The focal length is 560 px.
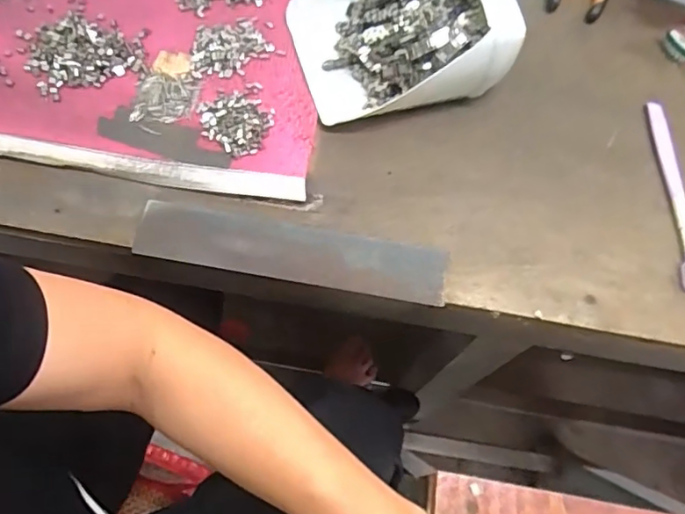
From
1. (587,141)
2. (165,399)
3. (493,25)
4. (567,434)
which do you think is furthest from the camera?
(567,434)

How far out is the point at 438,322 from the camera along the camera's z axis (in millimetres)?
487

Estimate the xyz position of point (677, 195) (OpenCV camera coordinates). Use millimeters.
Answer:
(281, -52, 498)

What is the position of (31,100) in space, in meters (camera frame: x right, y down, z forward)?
(-0.280, -0.141, 0.485)

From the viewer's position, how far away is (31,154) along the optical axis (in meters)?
0.463

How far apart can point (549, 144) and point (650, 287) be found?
0.466 ft

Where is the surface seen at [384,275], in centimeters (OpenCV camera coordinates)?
(3.2, 1.4, 44.6)

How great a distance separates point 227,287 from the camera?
474mm

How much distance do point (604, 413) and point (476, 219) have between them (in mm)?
649

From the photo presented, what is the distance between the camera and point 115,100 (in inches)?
19.11

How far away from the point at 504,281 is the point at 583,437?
2.637 feet

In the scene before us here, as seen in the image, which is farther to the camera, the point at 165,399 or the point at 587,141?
the point at 587,141

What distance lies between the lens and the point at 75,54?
487mm

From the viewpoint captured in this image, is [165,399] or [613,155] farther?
[613,155]

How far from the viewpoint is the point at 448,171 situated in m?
0.491

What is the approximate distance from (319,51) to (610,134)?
270mm

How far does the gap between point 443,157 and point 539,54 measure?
14.4cm

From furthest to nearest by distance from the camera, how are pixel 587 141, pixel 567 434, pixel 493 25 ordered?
pixel 567 434 → pixel 587 141 → pixel 493 25

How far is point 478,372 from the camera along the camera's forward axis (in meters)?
0.631

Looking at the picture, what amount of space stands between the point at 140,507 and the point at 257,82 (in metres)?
0.453

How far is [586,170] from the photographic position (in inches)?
19.70

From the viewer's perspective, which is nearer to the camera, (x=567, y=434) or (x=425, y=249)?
(x=425, y=249)

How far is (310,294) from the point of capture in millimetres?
459
